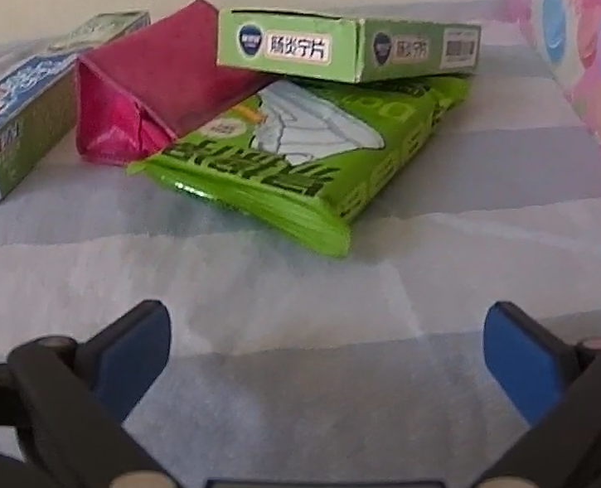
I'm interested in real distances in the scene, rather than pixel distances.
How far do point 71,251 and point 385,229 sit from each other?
0.109m

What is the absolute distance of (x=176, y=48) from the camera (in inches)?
10.13

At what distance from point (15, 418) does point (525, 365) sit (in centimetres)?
9.1

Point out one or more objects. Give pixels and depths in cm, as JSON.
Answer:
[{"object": "green packet", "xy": [306, 156], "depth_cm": 20.4}, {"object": "magenta pouch", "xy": [148, 91], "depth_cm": 23.4}, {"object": "green medicine box", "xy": [348, 44], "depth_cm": 21.5}, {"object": "toothpaste box", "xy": [7, 124], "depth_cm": 23.3}]

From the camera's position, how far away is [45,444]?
77 mm

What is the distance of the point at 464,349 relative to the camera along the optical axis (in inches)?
6.36

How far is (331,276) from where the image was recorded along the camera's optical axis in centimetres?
18.9

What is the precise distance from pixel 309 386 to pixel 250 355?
20 mm

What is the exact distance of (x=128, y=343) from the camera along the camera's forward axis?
114 millimetres

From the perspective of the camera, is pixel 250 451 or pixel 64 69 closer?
pixel 250 451

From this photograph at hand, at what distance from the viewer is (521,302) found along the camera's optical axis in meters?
0.173

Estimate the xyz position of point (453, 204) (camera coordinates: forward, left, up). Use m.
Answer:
(0.214, -0.053, 0.014)

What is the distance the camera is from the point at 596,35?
22.9 centimetres

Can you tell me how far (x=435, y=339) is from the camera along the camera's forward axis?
16.5 cm

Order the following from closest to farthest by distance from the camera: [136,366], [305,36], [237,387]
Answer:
1. [136,366]
2. [237,387]
3. [305,36]

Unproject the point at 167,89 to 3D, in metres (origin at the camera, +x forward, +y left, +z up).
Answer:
(0.240, 0.054, 0.061)

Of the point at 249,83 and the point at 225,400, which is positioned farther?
the point at 249,83

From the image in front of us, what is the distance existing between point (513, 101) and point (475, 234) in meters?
0.109
